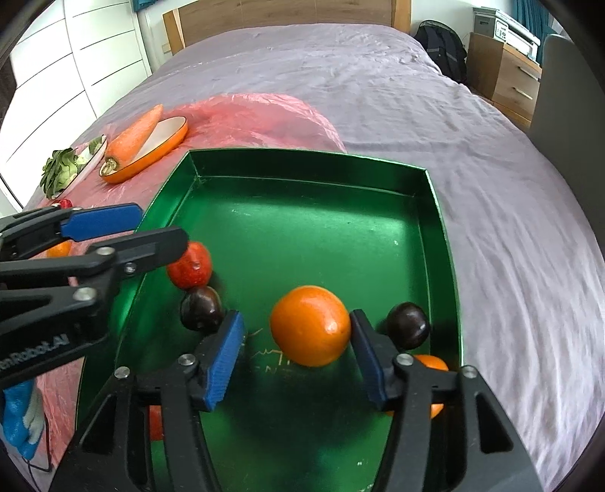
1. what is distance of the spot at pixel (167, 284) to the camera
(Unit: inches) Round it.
6 inches
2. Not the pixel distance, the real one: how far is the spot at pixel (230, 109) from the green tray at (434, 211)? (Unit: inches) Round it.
11 inches
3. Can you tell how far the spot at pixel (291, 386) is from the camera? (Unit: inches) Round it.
5 inches
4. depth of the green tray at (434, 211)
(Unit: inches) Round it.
6 inches
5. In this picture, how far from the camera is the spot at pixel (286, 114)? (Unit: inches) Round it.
9 inches
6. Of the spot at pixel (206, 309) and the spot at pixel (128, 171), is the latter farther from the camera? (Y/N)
Y
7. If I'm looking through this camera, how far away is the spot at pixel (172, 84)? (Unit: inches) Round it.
22 inches
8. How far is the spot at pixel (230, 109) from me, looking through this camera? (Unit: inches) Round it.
11 inches
